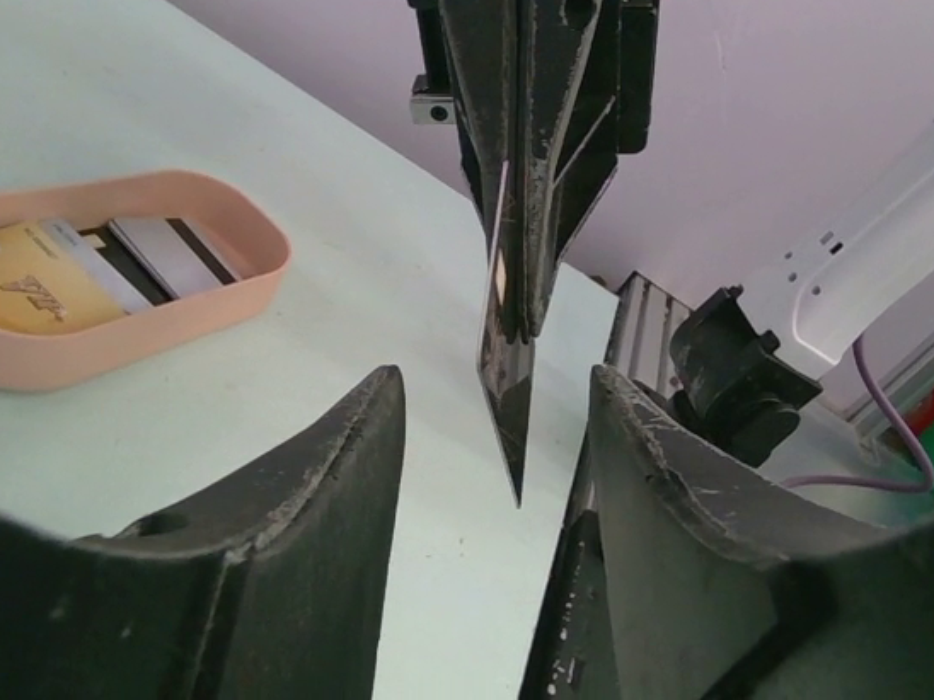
1. Which way, and how far, should the hand shift sideways to be centered on the yellowish card at <9, 275>?
23.8cm left.
2. How far ahead of the fingertips is the yellowish card at <9, 275>, measured along the gripper's pointing direction?
Approximately 15.1cm.
